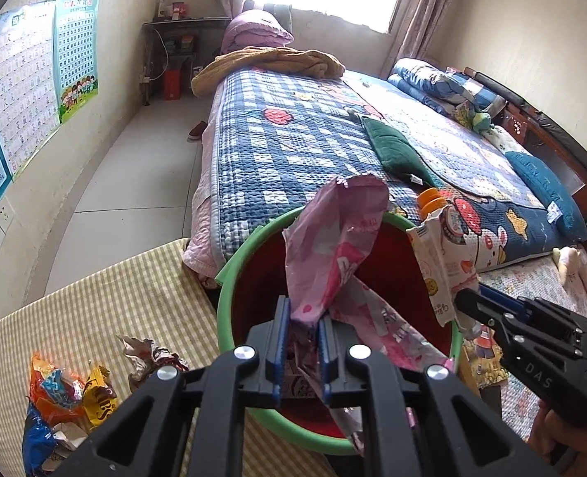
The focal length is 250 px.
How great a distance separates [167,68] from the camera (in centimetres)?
157.3

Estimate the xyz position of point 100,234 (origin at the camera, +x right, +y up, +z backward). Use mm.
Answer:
(-793, 18, -824)

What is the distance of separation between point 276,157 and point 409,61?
192.1cm

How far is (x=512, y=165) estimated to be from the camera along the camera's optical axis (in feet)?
3.477

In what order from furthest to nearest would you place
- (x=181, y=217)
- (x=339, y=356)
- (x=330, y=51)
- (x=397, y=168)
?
1. (x=330, y=51)
2. (x=181, y=217)
3. (x=397, y=168)
4. (x=339, y=356)

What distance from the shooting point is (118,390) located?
197 mm

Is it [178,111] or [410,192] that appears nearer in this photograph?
[410,192]

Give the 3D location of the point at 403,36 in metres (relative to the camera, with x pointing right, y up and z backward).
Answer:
(1.118, 2.121, -1.838)

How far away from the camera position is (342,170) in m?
0.472

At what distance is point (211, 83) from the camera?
1.026 m

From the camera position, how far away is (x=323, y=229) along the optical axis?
127mm

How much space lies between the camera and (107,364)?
8.34 inches

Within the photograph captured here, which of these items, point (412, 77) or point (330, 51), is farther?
point (330, 51)

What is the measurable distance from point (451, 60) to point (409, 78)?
4.070 ft

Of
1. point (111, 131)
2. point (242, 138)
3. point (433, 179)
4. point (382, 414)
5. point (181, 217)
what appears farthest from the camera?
point (111, 131)

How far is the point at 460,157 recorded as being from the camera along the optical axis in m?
0.828

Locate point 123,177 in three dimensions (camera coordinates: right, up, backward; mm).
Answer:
(-868, 307, -1058)

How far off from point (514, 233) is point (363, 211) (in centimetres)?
81.4

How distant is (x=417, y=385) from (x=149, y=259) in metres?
0.353

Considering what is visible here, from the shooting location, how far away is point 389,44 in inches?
78.08

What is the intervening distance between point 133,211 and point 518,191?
1.779 m

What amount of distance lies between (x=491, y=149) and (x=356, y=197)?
1.728 m

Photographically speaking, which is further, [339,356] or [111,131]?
[111,131]
